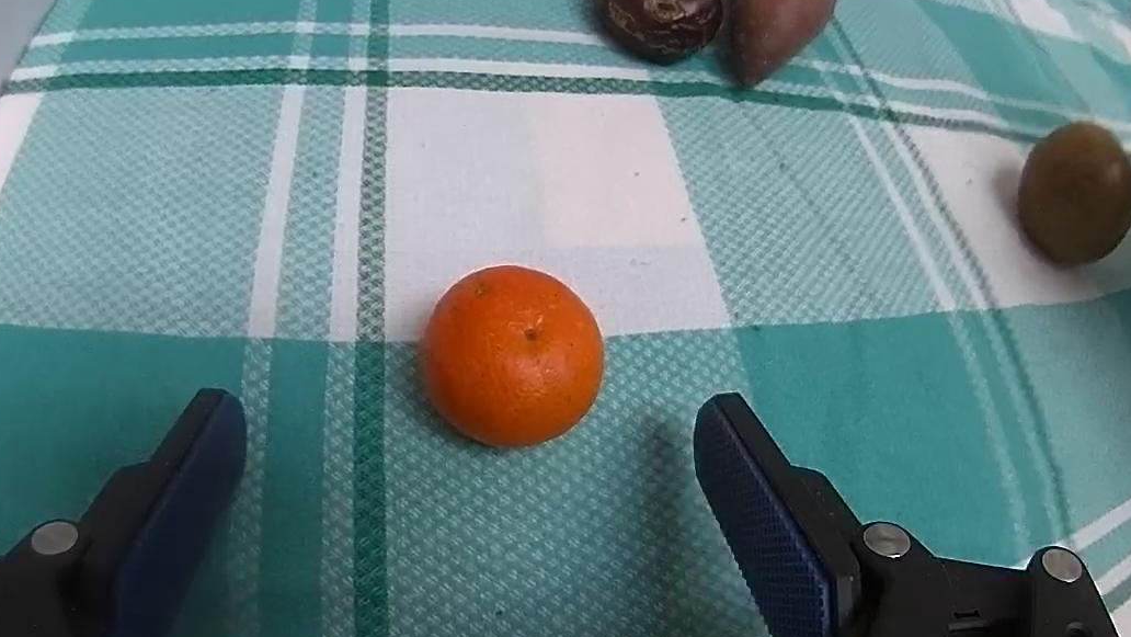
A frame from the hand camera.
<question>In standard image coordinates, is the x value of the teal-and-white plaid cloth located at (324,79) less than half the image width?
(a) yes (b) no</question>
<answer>(a) yes</answer>
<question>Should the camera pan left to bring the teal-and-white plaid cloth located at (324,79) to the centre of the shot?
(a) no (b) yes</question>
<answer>(b) yes</answer>
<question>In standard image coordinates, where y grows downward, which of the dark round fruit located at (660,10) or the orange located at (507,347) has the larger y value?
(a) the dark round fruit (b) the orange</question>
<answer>(b) the orange</answer>
